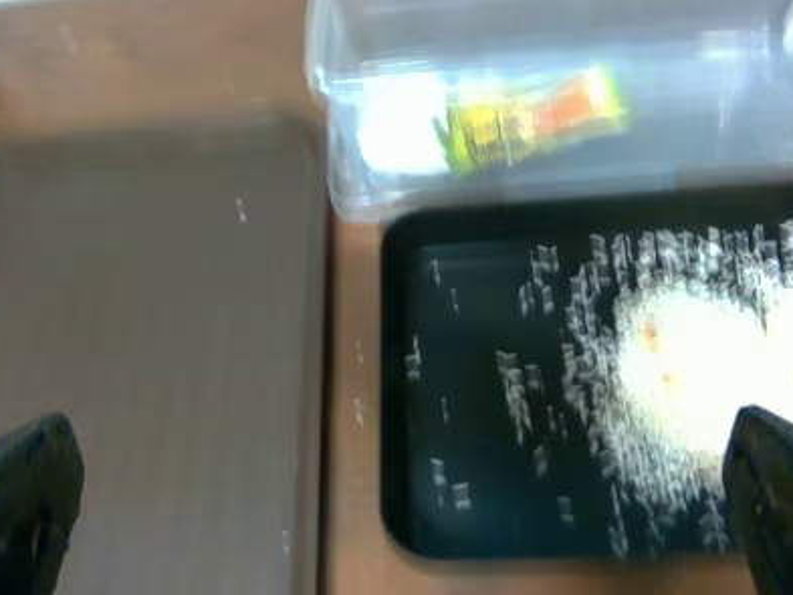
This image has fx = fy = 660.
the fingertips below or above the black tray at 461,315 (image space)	below
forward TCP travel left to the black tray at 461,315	243 millimeters
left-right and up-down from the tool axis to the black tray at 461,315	right 38 millimeters, then down 126 millimeters
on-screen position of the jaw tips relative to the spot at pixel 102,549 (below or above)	above
